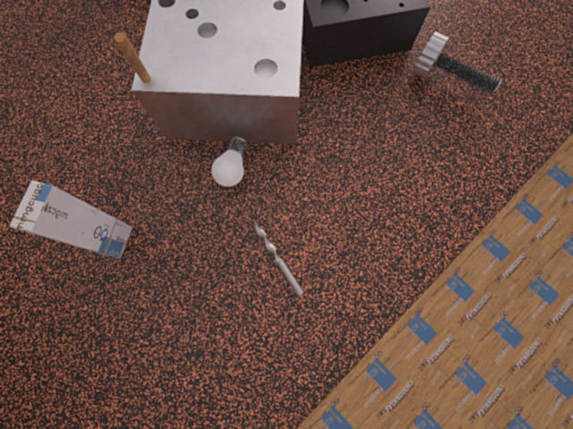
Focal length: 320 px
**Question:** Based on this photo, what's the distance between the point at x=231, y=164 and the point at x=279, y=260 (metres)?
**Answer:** Approximately 0.09 m

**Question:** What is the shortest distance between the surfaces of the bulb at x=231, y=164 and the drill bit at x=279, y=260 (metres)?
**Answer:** Approximately 0.04 m

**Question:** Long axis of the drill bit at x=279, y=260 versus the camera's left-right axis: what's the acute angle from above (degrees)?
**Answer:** Approximately 57°

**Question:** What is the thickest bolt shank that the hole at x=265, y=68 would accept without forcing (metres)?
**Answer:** Approximately 0.02 m

